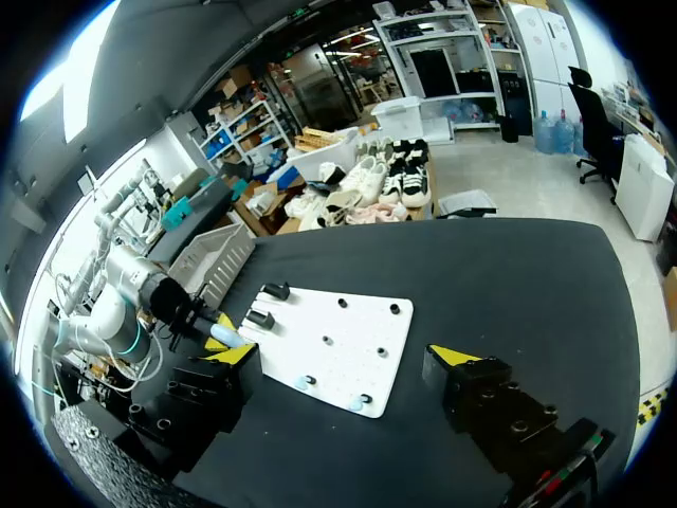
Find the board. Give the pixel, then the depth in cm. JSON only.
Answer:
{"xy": [350, 339], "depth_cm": 28.5}

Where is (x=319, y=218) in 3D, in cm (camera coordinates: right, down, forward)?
(-9.3, -18.8, 87.5)

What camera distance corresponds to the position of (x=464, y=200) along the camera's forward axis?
141.2cm

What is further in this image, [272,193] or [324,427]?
[272,193]

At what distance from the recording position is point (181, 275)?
2.125 ft

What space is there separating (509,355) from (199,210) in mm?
1849

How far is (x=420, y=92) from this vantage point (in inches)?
78.70

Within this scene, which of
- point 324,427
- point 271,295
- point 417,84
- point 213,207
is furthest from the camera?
point 417,84

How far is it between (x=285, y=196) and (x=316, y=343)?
6.030ft

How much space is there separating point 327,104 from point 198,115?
295.1 cm

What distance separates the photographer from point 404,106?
1012mm

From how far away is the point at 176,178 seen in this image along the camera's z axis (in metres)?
3.101

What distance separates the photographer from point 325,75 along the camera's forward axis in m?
3.230

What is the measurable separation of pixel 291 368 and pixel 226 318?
0.420ft

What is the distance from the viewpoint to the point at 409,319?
10.68 inches

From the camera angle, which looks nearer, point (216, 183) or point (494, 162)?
point (216, 183)

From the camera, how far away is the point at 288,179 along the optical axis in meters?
2.118

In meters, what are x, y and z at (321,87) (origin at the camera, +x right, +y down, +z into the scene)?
(-0.426, -3.414, 3.256)
